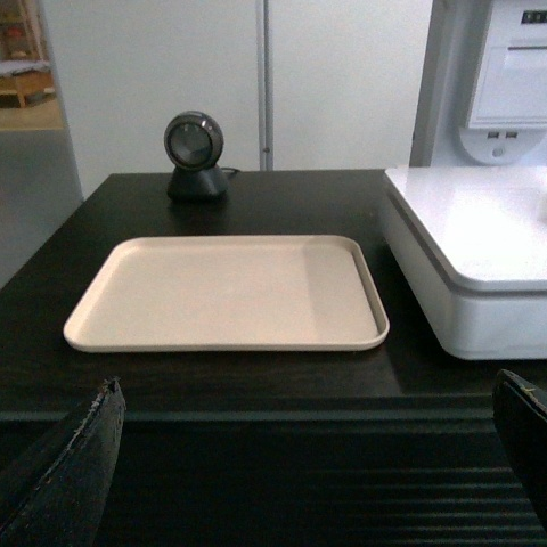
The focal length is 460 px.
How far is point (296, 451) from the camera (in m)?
0.369
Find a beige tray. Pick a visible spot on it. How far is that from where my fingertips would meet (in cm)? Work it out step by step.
Where the fingertips would meet: pixel (306, 386), depth ~ 10.0 cm
Beige tray: pixel (268, 293), depth ~ 49.0 cm
Forward = object depth - fingertip depth = 49.0 - 10.0 = 39.0 cm
Right of the fingertips ~ -0.7 cm
Down from the fingertips ~ -1.2 cm
Total distance = sqrt(forward**2 + right**2 + down**2) = sqrt(39.0**2 + (-0.7)**2 + (-1.2)**2) = 39.0 cm
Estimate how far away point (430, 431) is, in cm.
36.1
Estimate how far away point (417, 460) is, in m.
0.371
